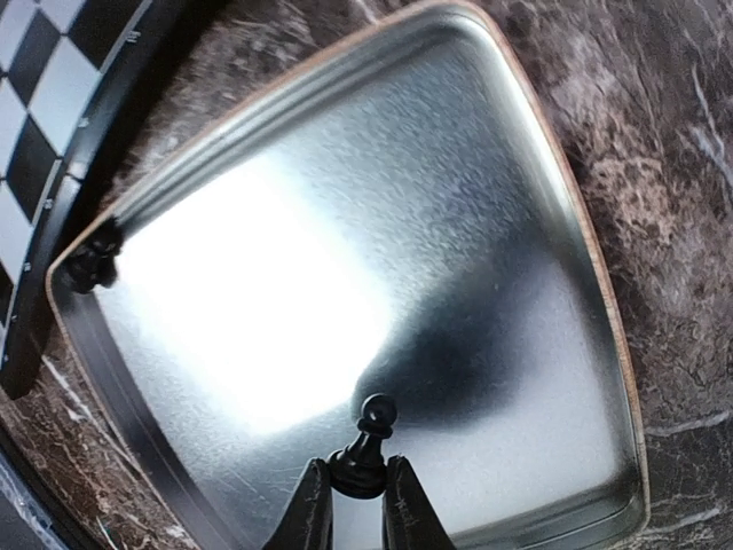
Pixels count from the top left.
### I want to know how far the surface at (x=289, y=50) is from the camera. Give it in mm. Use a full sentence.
The distance from the camera to the surface at (x=289, y=50) is 96 millimeters.

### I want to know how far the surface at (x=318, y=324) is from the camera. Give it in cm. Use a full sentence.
The range from the camera to the surface at (x=318, y=324) is 11.0 centimeters.

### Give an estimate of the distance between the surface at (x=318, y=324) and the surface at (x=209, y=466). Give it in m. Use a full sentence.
Going straight from the surface at (x=318, y=324) to the surface at (x=209, y=466) covers 0.081 meters.

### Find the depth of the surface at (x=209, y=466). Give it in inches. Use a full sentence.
From where the picture was taken, the surface at (x=209, y=466) is about 5.3 inches away.

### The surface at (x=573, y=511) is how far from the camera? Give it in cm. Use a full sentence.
From the lens, the surface at (x=573, y=511) is about 10.5 centimeters away.

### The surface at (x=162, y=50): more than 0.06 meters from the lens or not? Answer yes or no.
Yes.

